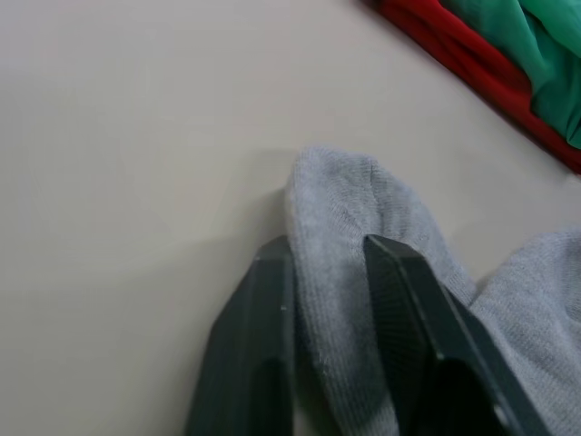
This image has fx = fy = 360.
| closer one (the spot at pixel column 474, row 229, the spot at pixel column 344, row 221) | the spot at pixel column 344, row 221 |
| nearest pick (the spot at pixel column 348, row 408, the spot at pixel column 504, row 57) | the spot at pixel column 348, row 408 |
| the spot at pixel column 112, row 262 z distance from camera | 80mm |
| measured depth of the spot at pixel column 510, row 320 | 109mm |
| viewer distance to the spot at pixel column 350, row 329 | 79mm |
